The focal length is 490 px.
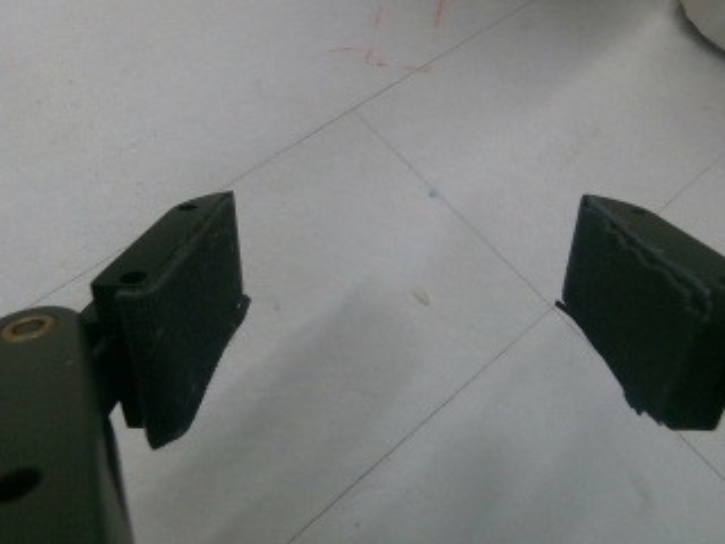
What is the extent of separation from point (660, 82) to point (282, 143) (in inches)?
5.49

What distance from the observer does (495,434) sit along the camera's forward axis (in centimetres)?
12.6

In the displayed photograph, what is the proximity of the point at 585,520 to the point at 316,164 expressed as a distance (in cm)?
12.5

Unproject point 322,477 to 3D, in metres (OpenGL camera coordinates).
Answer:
(-0.010, -0.051, -0.122)

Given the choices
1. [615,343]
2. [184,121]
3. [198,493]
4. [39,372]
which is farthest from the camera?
[184,121]

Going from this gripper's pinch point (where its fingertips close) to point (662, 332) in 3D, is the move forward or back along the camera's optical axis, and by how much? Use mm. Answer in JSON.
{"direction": "back", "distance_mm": 29}

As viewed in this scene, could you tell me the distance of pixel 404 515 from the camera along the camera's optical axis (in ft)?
0.39

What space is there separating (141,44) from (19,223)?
7.9cm

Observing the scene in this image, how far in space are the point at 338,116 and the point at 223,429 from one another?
0.348ft

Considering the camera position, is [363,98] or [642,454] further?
[363,98]

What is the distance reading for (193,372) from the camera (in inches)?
3.35

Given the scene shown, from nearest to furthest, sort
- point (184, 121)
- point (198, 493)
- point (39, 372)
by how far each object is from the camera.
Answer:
point (39, 372) < point (198, 493) < point (184, 121)

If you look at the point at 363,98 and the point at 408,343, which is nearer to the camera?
the point at 408,343

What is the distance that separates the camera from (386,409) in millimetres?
129

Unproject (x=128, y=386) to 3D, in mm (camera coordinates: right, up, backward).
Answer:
(-36, -18, -77)

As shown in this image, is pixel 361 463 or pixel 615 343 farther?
pixel 361 463

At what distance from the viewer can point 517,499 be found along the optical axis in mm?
120

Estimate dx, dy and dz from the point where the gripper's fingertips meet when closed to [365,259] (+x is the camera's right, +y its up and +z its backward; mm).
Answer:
(-6, -1, -39)

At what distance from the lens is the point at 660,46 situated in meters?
0.18

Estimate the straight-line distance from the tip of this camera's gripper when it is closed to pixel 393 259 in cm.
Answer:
3.9

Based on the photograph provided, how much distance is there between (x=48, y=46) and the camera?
0.18 metres

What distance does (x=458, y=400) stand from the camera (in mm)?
130

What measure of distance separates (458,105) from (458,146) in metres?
0.02

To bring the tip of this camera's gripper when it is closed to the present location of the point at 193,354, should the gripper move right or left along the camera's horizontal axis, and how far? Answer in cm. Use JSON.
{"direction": "left", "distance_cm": 3.6}

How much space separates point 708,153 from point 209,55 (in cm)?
17.8

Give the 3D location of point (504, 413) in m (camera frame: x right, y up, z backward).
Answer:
(0.037, -0.037, -0.128)

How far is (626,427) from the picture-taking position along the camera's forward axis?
0.417 feet
